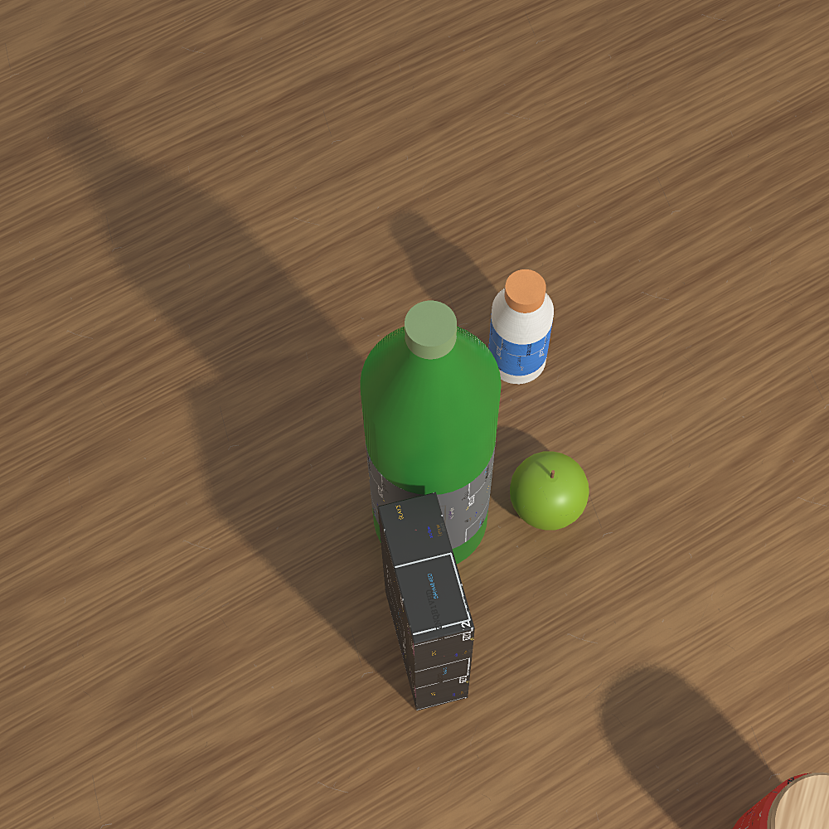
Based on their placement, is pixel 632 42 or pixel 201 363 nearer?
pixel 201 363

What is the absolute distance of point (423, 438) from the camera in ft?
2.83

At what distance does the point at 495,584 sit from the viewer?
1.07 m

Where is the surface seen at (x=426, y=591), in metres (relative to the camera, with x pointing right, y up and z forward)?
(0.007, -0.110, 0.882)

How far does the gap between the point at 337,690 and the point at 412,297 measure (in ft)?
1.09

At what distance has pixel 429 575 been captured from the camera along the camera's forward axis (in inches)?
34.90

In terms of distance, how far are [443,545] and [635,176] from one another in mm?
470

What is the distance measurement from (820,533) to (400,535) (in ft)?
1.22

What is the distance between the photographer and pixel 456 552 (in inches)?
41.47

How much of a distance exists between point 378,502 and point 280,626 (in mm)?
133

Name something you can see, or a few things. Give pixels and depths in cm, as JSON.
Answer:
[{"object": "box", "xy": [426, 600], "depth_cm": 88.0}]

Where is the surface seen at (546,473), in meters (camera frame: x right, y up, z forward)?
(0.098, -0.044, 1.050)

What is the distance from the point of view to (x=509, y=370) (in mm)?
1122

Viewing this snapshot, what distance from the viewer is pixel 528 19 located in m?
1.30

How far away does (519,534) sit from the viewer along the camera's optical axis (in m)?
1.09

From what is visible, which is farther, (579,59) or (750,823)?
(579,59)

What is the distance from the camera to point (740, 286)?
46.37 inches

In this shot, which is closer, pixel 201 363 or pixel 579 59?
pixel 201 363
